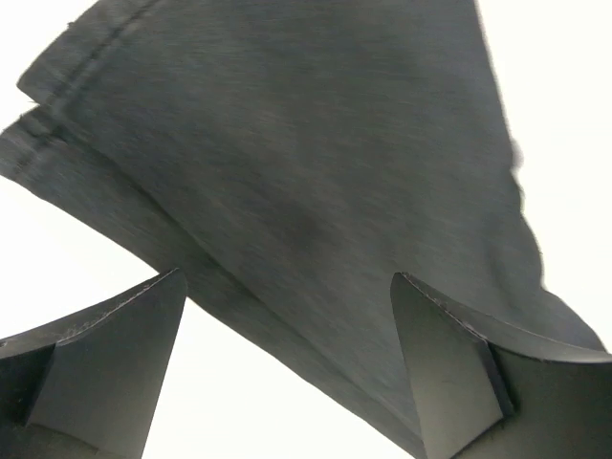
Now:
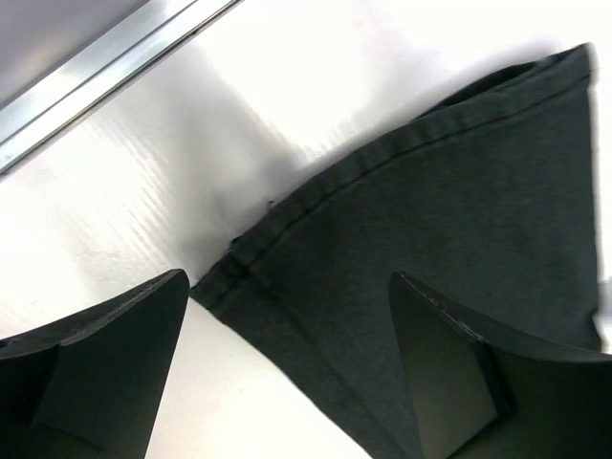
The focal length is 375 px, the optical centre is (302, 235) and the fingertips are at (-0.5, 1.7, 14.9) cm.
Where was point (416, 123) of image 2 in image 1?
out of view
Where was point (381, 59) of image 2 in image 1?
out of view
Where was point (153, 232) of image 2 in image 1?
out of view
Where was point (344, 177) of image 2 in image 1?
out of view
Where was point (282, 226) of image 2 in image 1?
[87, 53]
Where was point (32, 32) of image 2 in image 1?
out of view
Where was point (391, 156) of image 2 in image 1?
out of view
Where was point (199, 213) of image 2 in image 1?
out of view
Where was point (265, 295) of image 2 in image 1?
[91, 157]
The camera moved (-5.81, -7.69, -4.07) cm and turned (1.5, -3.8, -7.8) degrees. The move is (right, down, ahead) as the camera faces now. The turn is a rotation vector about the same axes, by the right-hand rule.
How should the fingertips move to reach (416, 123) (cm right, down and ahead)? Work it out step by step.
Match in image 1: out of view, so can't triangulate
Estimated depth ≈ 19.8 cm
Right of the camera = (x - centre x) · depth / focal length = (416 - 302) · 19.8 / 375 = 6.0 cm
Down from the camera = (y - centre y) · depth / focal length = (123 - 235) · 19.8 / 375 = -5.9 cm
From the fingertips = (right, down, depth) - fingertips = (6.0, -5.9, 19.8) - (-0.5, 1.7, 14.9) = (6.5, -7.6, 4.9) cm
Is that point where the fingertips would close? no
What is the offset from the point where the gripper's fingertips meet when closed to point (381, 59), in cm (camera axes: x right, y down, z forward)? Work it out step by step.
Match in image 1: out of view, so can't triangulate
Estimated depth ≈ 19.5 cm
Right of the camera = (x - centre x) · depth / focal length = (381 - 302) · 19.5 / 375 = 4.1 cm
Down from the camera = (y - centre y) · depth / focal length = (59 - 235) · 19.5 / 375 = -9.2 cm
From the fingertips = (right, down, depth) - fingertips = (4.1, -9.2, 19.5) - (-0.5, 1.7, 14.9) = (4.6, -10.9, 4.6) cm
Is that point where the fingertips would close? no
